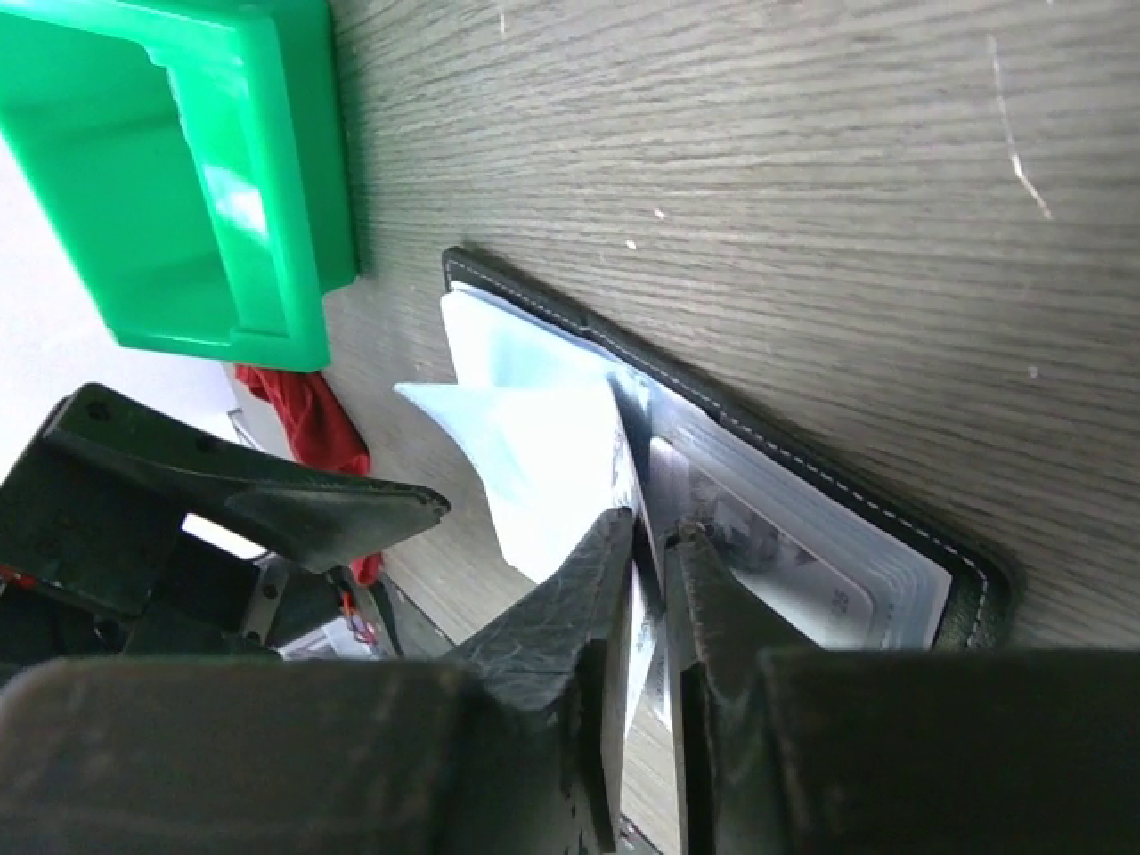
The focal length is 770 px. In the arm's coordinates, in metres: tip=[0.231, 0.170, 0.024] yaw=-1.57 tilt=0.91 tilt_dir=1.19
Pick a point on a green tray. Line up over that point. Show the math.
Green tray: at (107, 70)
Going straight down, the gripper lands at: (711, 496)
Offset right in the image ≈ -0.298 m
Offset up in the image ≈ 0.054 m
Image right, in the arm's axes = (cos(yaw), sin(yaw)) = (cos(-1.57), sin(-1.57)) = (0.001, -1.000)
Image up, in the arm's axes = (-sin(yaw), cos(yaw)) = (1.000, 0.001)
Move = offset right × image right + offset up × image up = -0.298 × (0.001, -1.000) + 0.054 × (1.000, 0.001) = (0.054, 0.298) m
New position = tip + move = (0.231, 0.170) + (0.054, 0.298) = (0.285, 0.468) m
Length of the move = √(0.054² + 0.298²) = 0.303 m
Lined up before moving (within 0.02 m)? 0.303 ≥ 0.02, so no
